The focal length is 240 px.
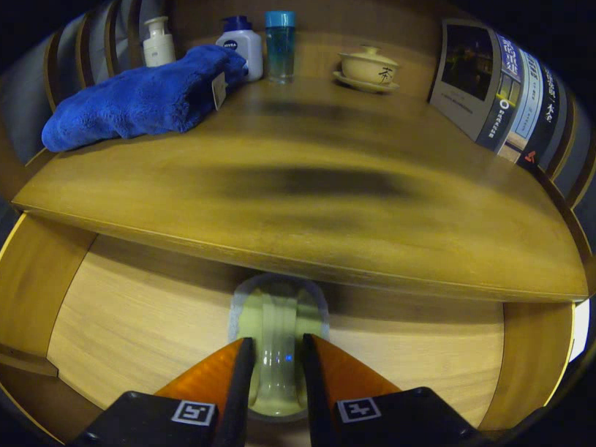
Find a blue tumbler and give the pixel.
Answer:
(279, 45)

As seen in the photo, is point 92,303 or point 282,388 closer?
point 282,388

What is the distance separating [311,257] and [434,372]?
178 mm

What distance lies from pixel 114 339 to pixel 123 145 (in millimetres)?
191

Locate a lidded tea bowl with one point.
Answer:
[368,67]

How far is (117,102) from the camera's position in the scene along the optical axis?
0.12 m

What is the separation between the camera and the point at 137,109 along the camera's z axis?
0.13 metres

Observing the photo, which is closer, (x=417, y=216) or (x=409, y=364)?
(x=417, y=216)

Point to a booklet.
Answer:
[498,89]

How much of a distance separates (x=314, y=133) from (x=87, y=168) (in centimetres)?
18.2

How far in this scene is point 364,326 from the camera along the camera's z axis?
0.16 meters

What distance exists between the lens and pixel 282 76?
0.29 meters

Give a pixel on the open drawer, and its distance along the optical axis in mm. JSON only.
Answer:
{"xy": [147, 327], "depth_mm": 144}

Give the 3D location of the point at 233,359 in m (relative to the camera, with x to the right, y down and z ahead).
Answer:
(-0.030, 0.075, 0.093)

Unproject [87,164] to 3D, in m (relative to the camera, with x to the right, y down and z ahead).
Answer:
(-0.177, -0.065, 0.133)

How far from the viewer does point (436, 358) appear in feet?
0.46

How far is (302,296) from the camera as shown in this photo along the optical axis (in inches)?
5.65

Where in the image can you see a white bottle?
[159, 42]

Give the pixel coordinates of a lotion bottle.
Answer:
(242,45)

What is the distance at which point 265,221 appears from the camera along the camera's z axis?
3.61 inches

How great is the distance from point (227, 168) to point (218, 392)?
119 millimetres

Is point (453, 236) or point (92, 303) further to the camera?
point (92, 303)

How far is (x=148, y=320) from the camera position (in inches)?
5.84
